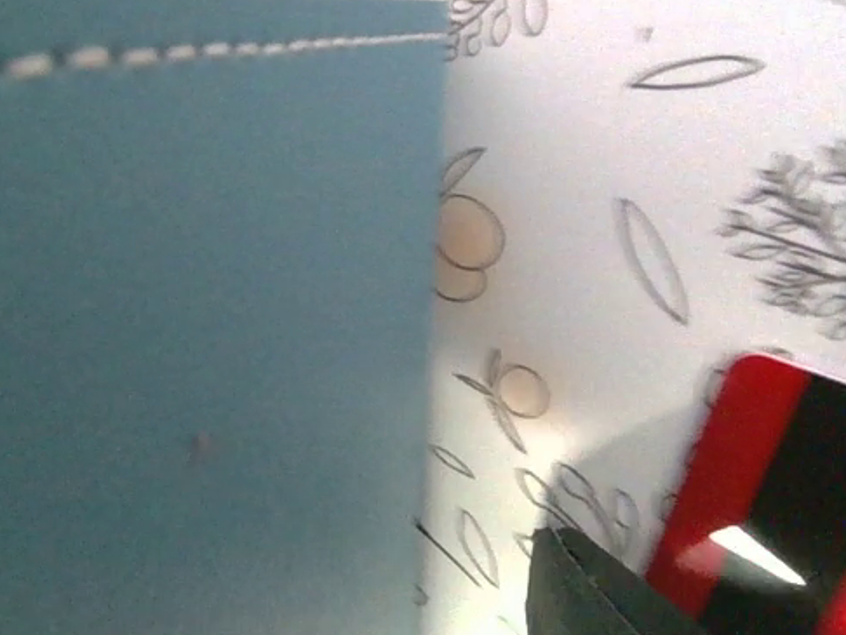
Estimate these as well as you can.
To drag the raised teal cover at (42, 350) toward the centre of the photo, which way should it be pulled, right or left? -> Right
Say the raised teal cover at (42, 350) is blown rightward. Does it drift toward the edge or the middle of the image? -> The middle
